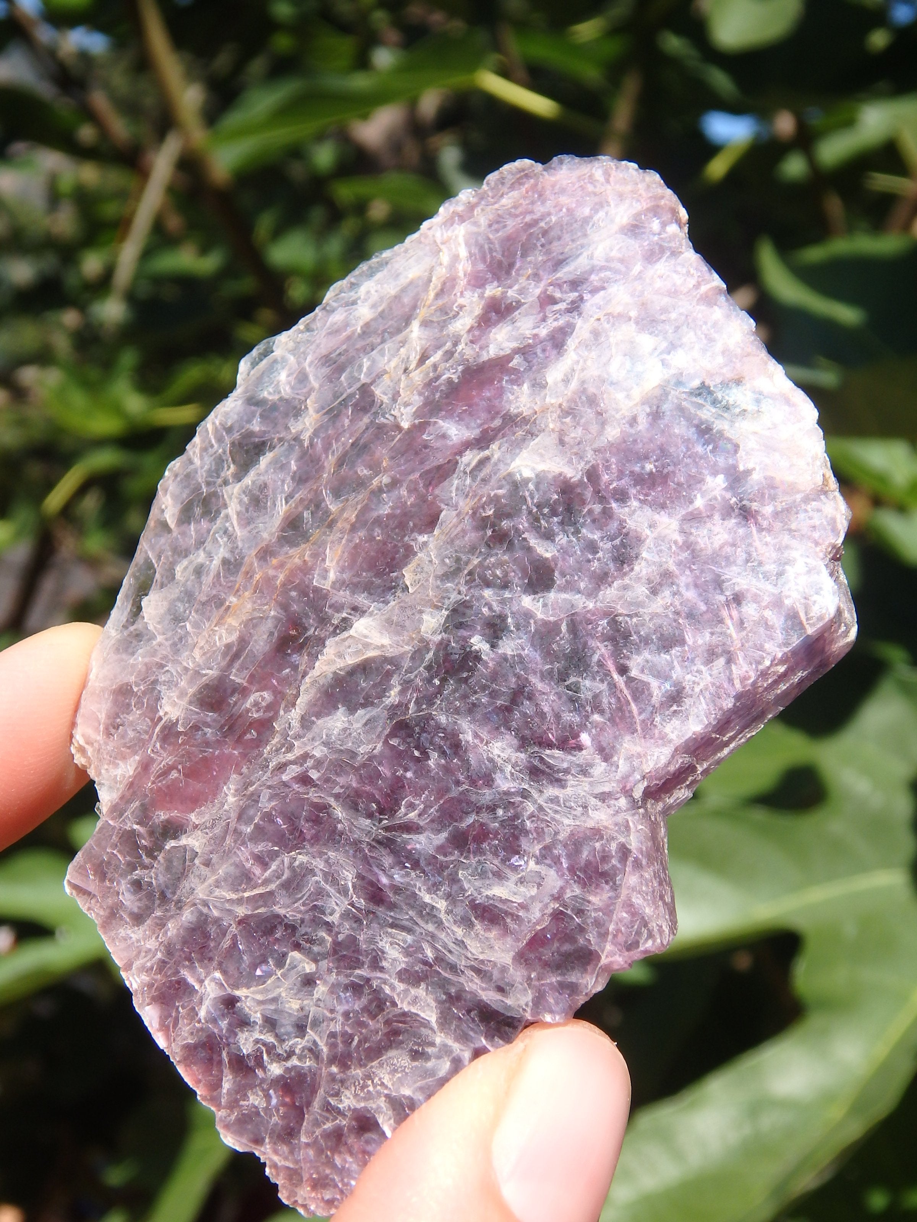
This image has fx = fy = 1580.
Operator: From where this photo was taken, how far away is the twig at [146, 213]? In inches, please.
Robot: 19.5 in
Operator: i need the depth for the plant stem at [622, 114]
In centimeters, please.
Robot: 49.3 cm
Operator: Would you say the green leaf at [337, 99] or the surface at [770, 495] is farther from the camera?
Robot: The green leaf at [337, 99]
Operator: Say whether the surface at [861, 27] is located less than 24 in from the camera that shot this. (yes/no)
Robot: Yes
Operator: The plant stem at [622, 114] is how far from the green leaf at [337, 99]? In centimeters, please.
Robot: 10.0 cm
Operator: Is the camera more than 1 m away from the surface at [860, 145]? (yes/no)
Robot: No
